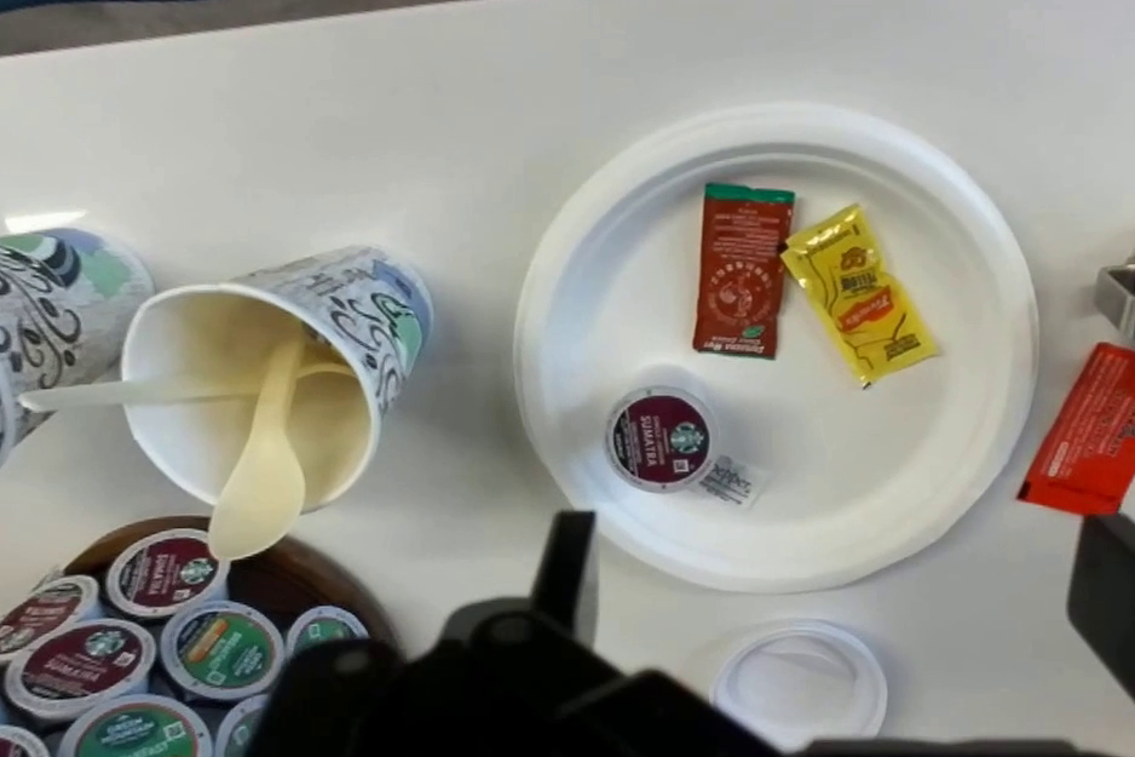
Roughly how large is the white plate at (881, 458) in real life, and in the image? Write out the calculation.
Actual span: about 22.2 cm
Edge pixels: (516, 347), (1036, 347)
Apparent span = 1036 - 516 = 520 px
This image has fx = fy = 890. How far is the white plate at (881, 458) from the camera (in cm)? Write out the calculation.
Distance = focal length * actual span / apparent span = 890 * 22.2 / 520 = 38.0 cm
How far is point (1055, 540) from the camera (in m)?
0.43
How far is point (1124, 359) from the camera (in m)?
0.39
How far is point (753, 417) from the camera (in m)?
0.41
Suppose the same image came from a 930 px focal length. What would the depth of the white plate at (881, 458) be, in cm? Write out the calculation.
Distance = focal length * actual span / apparent span = 930 * 22.2 / 520 = 39.7 cm
